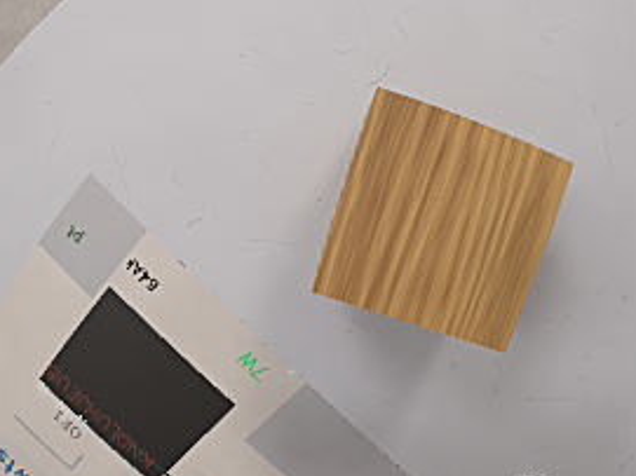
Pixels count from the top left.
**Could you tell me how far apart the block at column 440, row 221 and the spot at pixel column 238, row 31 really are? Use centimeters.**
roughly 10.9 cm

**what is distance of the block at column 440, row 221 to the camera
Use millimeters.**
roughly 135 mm

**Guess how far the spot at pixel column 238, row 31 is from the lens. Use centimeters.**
roughly 18.7 cm

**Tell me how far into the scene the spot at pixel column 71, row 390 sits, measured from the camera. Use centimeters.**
roughly 20.5 cm

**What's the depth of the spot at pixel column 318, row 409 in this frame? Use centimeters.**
roughly 20.2 cm

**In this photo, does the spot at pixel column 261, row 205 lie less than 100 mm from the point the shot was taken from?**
no

